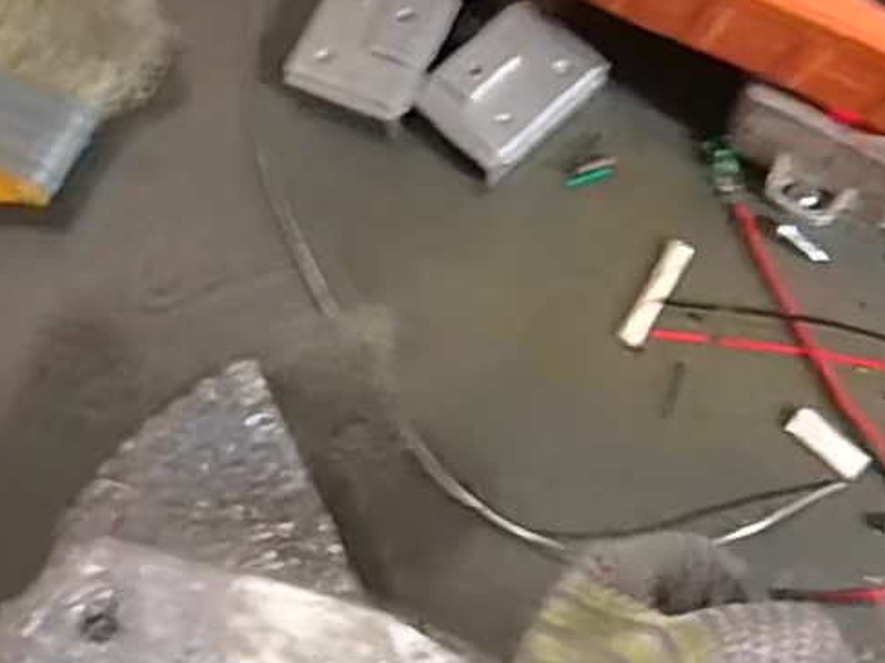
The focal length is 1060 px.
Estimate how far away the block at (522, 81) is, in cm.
29.0
